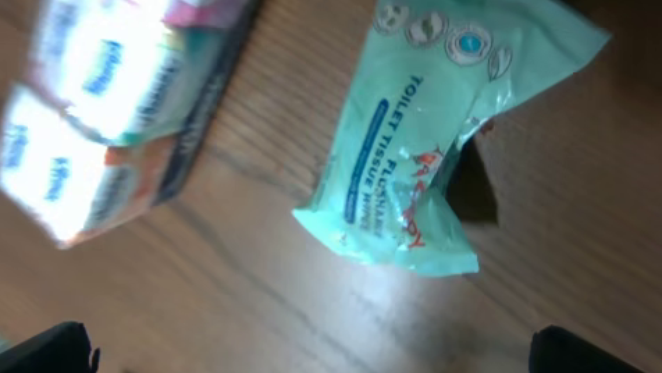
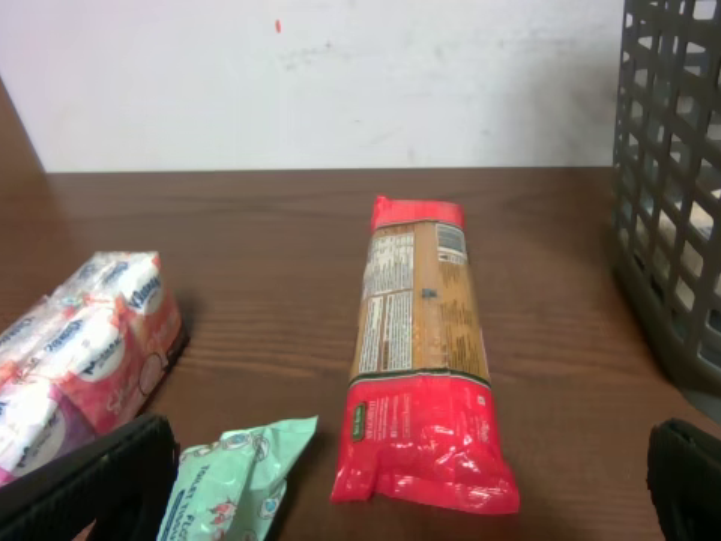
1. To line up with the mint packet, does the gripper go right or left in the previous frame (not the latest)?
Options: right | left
right
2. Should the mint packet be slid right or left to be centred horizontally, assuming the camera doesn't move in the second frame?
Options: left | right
right
